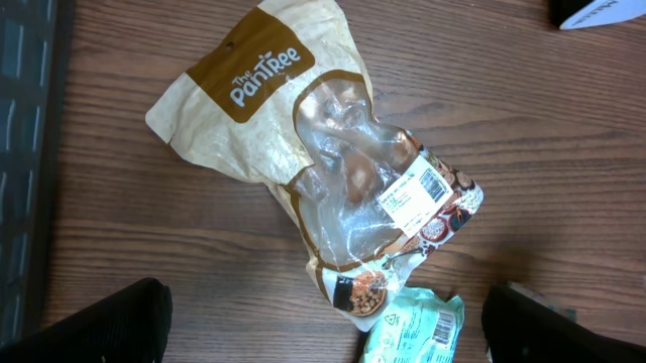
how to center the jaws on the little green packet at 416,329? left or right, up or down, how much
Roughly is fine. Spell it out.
Seven centimetres to the right, fifteen centimetres down

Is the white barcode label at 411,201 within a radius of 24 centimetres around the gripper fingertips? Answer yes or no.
Yes

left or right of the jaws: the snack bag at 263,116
Left

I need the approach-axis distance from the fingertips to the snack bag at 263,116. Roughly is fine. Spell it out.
Thirteen centimetres

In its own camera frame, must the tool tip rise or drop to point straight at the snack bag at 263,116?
Up

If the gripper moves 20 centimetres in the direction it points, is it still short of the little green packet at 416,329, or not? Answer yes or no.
No

